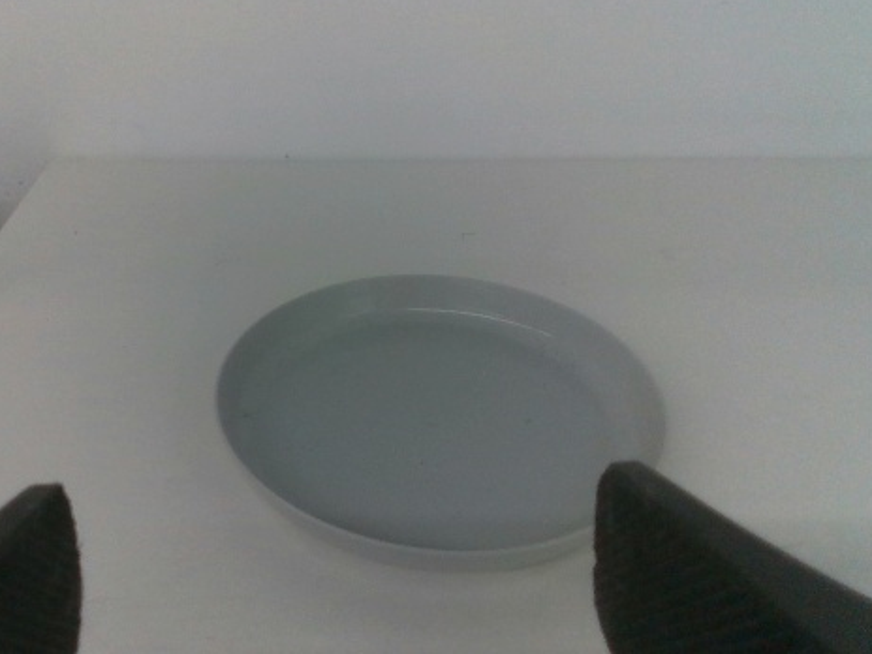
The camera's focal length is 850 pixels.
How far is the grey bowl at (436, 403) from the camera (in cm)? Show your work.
Physical size ≈ 18.5 cm
Edges: (220, 421), (662, 421)
Size in the image = 662 - 220 = 442 px
Distance from the camera = focal length · physical size / size in the image = 850 · 18.5 / 442 = 35.6 cm
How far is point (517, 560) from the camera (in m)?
0.299
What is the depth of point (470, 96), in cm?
60.9
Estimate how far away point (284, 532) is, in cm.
32.0
